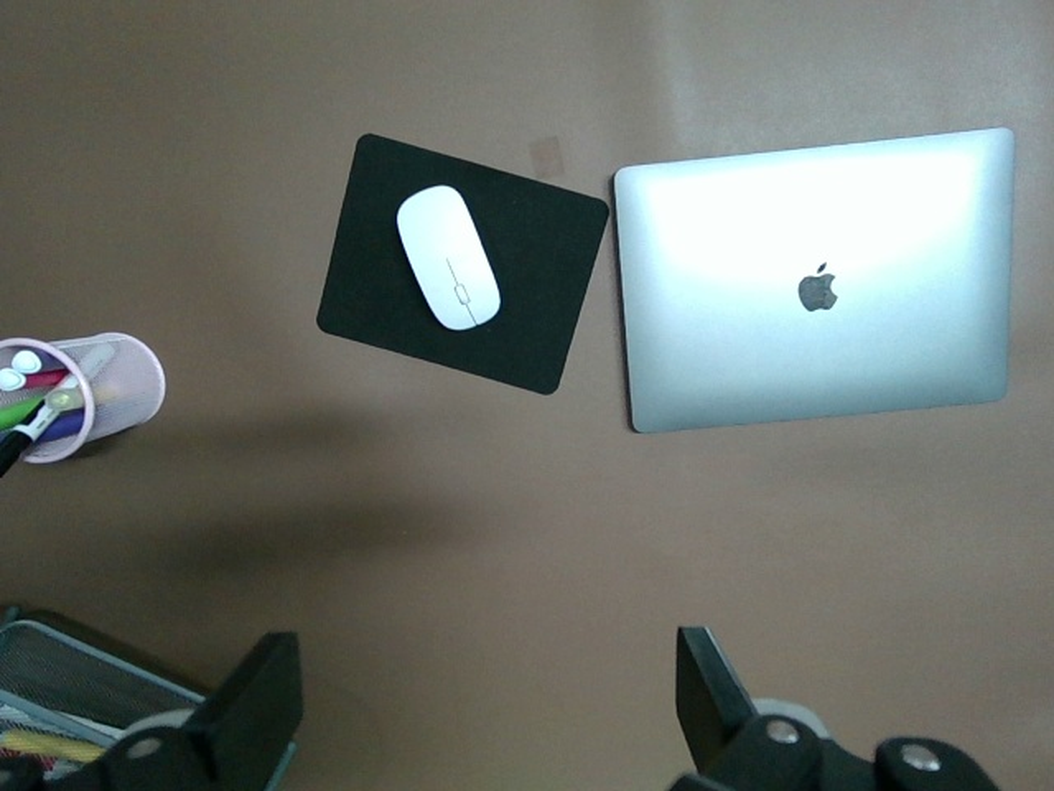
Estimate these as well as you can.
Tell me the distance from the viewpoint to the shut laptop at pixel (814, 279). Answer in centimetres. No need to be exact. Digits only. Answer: 50
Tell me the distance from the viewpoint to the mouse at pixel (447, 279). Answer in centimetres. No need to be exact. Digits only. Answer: 49
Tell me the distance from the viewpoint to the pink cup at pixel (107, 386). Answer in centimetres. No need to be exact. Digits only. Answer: 47
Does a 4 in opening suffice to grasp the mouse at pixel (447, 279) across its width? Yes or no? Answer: yes
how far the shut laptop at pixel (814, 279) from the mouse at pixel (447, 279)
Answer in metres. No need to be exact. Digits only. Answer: 0.29
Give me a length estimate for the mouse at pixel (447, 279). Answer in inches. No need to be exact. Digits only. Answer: 4
